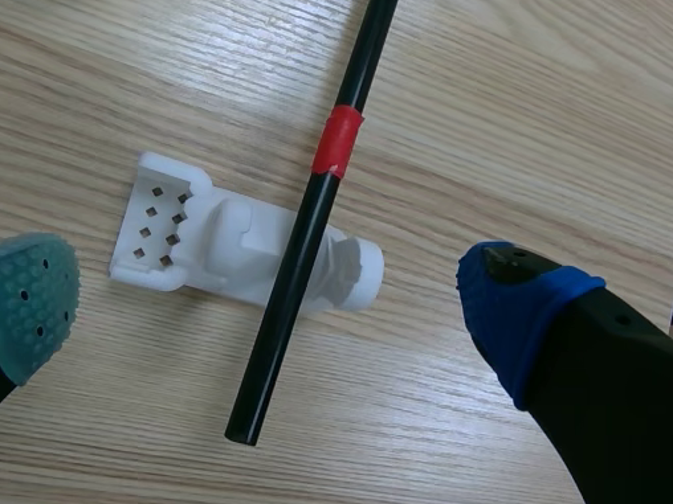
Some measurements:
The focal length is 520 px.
What's farther from the viewpoint: the spot at pixel (516, 413) or the rod @ (321, 180)?
Checking the spot at pixel (516, 413) against the rod @ (321, 180), the farther from the camera turns out to be the spot at pixel (516, 413).

What's farther from the viewpoint: the spot at pixel (603, 326) or the spot at pixel (163, 449)?
Checking the spot at pixel (603, 326) against the spot at pixel (163, 449), the farther from the camera turns out to be the spot at pixel (163, 449).

Could you estimate how far the spot at pixel (202, 218) is from the camera in inches?
From the lens, the spot at pixel (202, 218) is about 7.0 inches away.

